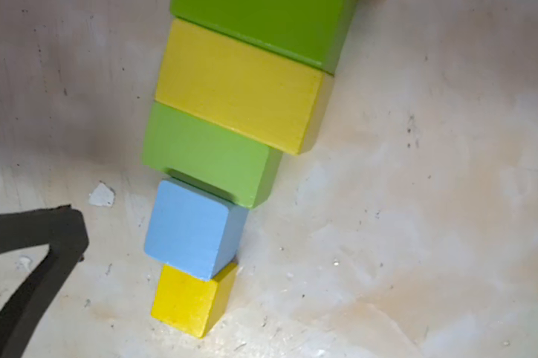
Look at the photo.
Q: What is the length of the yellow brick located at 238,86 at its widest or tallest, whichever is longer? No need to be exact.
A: 63mm
